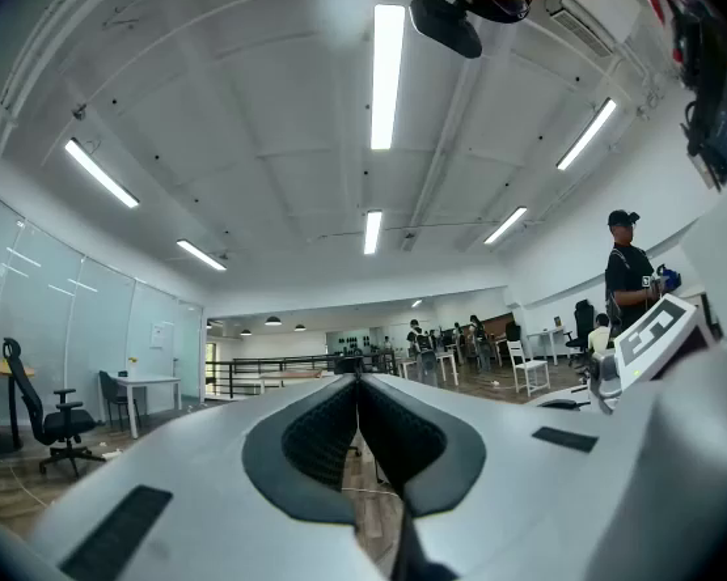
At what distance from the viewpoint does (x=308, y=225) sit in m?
3.739

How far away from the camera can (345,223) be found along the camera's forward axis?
3.784 m

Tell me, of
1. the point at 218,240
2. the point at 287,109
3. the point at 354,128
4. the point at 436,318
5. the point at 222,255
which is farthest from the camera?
the point at 436,318

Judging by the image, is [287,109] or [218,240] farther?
[218,240]

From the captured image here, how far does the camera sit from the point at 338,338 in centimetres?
482.1

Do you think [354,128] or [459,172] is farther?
[459,172]

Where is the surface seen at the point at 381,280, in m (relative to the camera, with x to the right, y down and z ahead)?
(0.425, -0.225, 4.550)

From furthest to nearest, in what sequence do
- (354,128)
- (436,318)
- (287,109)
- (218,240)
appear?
(436,318) > (218,240) > (354,128) > (287,109)

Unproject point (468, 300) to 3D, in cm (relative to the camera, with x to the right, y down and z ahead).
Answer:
(305.7, 30.8, 545.9)

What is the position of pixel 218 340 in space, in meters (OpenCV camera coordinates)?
(-3.948, 1.434, 4.597)

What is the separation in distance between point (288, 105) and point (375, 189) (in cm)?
178.5

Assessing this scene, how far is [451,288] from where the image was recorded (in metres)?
4.561

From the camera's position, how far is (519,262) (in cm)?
419.6

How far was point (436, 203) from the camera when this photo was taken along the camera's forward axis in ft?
10.601

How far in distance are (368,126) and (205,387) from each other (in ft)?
19.421

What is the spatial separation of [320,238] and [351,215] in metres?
0.976

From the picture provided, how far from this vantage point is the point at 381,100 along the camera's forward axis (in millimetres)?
1107

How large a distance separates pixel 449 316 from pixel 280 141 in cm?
542.6

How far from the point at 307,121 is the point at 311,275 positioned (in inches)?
126.06

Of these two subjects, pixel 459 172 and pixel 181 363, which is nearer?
pixel 459 172

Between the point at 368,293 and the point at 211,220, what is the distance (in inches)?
142.14

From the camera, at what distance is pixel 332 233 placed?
4.076 m

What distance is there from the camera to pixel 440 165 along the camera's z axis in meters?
2.501
